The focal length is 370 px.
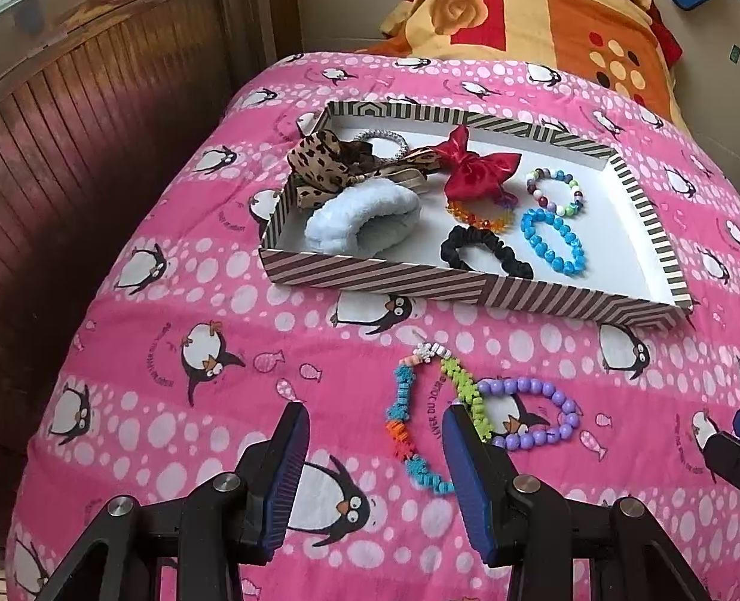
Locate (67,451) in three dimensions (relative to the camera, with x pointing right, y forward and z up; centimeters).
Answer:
(-21.2, 17.5, -9.9)

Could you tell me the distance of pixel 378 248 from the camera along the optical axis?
26.0 cm

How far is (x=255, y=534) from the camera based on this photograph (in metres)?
0.062

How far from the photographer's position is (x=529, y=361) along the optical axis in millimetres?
223

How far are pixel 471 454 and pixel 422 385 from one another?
5.03 inches

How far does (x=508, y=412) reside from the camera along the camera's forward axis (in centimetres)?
20.5

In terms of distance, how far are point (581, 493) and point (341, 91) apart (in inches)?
18.77

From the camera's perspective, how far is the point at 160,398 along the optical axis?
0.205 m

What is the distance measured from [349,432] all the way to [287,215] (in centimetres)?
16.5

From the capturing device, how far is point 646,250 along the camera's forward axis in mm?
273

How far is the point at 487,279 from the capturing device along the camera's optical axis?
21.8 centimetres

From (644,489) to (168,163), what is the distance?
68.1 cm

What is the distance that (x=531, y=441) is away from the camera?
0.617 feet

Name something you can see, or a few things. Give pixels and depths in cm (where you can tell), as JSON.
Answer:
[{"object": "black scrunchie", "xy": [483, 251], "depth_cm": 27.5}, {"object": "fluffy pale blue band", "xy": [361, 218]}, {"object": "blue bead bracelet", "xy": [552, 239]}, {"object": "leopard bow", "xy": [319, 167], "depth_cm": 25.9}, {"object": "orange blanket", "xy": [534, 15]}, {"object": "red bow", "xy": [471, 167], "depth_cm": 30.1}]

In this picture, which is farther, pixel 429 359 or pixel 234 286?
pixel 234 286

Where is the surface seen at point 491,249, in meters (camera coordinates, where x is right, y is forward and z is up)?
(0.092, 0.267, 0.040)

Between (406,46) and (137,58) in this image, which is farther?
(406,46)

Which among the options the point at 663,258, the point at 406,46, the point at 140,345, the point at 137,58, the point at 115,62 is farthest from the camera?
the point at 406,46
